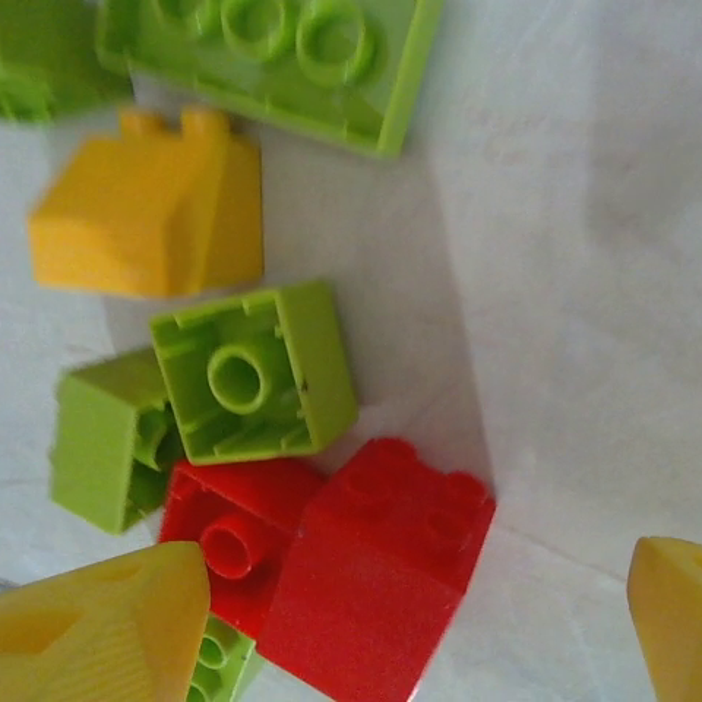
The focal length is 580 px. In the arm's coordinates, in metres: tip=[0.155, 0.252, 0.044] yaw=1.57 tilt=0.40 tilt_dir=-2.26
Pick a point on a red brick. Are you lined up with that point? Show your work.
Red brick: at (386, 556)
Spot straight below the gripper: (426, 551)
Error right in the picture ≈ -0.006 m
Error up in the picture ≈ 0.000 m
Picture right, in the arm's axes = (cos(yaw), sin(yaw)) = (cos(1.57), sin(1.57)) = (0.001, 1.000)
Picture up, in the arm's axes = (-sin(yaw), cos(yaw)) = (-1.000, 0.001)
Move = error right * picture right + error up * picture up = -0.006 * (0.001, 1.000) + 0.000 * (-1.000, 0.001) = (0.000, -0.006) m
Target = tip + move = (0.155, 0.252) + (0.000, -0.006) = (0.155, 0.246) m
Distance to move = sqrt(0.000^2 + (-0.006)^2) = 0.006 m
Lined up (within 0.02 m)? 0.006 < 0.02, so yes
